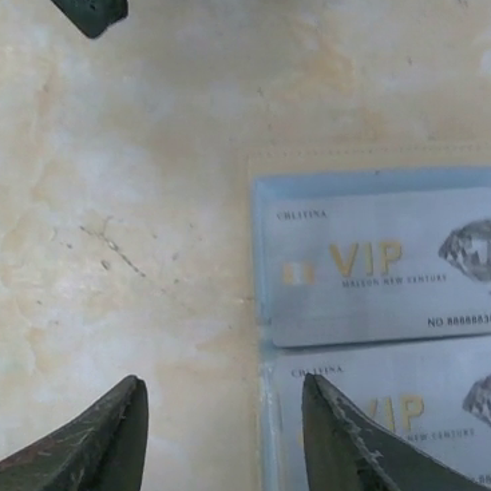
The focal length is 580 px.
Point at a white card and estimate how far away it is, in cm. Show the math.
Location: (383, 262)
Endpoints: (382, 195), (390, 339)
Size in the image = √((390 − 382)² + (339 − 195)²) = 144 px
True size ≈ 5.3 cm
Depth = focal length × true size ÷ size in the image = 580 × 5.3 ÷ 144 = 21.3 cm
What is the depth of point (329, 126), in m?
0.228
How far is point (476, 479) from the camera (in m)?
0.197
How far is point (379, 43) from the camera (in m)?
0.231
